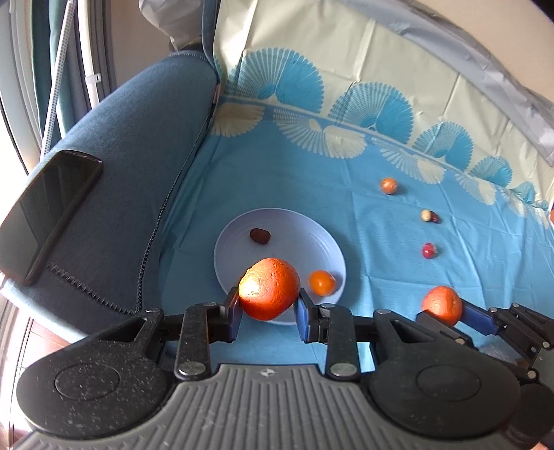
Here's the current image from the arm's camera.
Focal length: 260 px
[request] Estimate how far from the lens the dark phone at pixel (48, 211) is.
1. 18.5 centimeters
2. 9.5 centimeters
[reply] 1. 18.5 centimeters
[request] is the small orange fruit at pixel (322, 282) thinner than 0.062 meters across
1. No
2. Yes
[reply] 2. Yes
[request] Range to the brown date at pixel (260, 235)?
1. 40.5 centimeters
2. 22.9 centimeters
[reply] 1. 40.5 centimeters
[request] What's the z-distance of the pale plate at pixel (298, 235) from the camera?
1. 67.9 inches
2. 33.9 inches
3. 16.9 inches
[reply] 3. 16.9 inches
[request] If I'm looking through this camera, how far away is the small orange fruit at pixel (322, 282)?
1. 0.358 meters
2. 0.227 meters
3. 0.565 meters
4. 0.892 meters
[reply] 1. 0.358 meters
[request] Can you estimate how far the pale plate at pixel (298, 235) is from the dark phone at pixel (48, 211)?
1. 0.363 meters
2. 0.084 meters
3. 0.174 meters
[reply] 1. 0.363 meters
